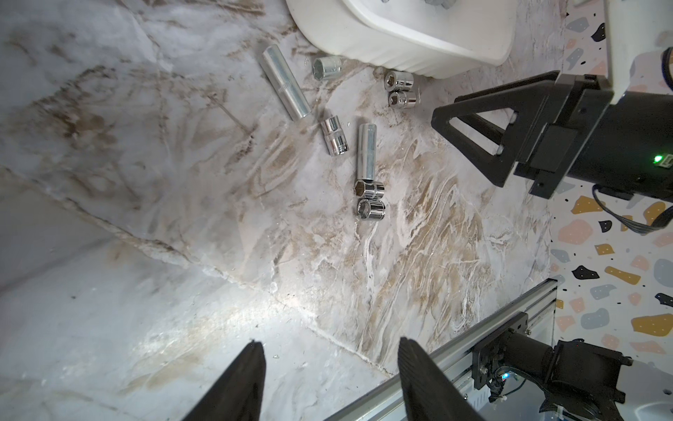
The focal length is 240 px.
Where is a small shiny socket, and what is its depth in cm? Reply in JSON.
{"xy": [370, 208], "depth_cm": 21.8}
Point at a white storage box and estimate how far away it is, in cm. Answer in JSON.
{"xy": [410, 35], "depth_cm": 16.1}
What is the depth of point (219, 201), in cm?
16.5
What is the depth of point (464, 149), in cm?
19.6
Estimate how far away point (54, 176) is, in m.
0.122
